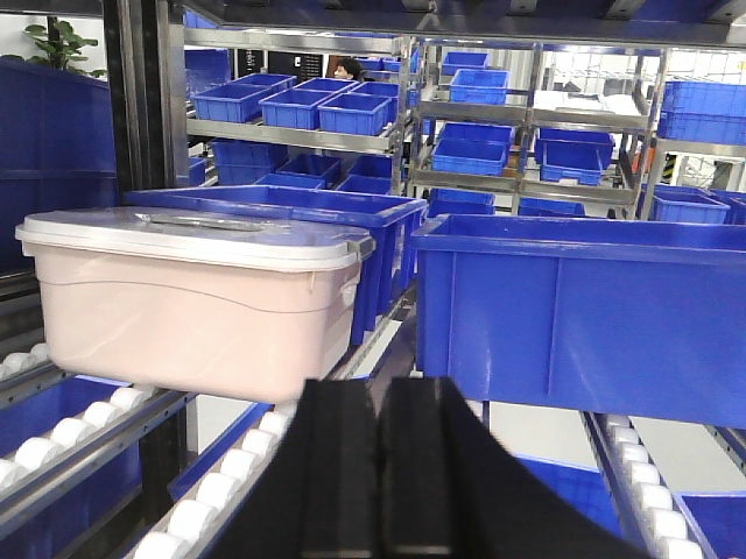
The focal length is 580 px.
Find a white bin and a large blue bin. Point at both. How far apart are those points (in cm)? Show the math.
White bin: pixel (185, 310), depth ≈ 51.2 cm
Large blue bin: pixel (583, 315), depth ≈ 55.6 cm
Offset in the image plane ≈ 36.7 cm
Depth offset = 55.6 - 51.2 = 4.4 cm
Distance = √(offset in the image plane² + depth offset²) = √(36.7² + 4.4²) = 37.0 cm
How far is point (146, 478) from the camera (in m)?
1.001
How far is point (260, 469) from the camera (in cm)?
46.6
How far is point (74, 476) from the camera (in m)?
0.453
